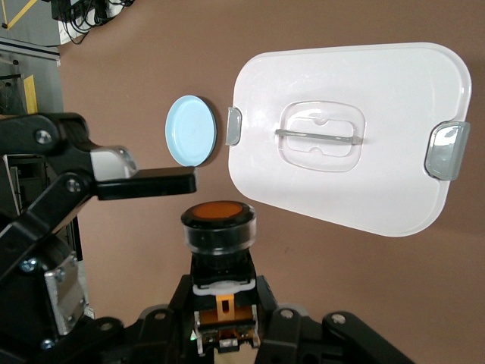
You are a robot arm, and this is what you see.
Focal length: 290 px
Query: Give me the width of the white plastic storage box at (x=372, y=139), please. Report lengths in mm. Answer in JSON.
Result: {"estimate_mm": 329}
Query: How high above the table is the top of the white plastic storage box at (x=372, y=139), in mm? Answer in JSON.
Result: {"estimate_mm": 158}
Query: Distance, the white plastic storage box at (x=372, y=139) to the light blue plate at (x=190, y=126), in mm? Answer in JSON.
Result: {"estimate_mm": 505}
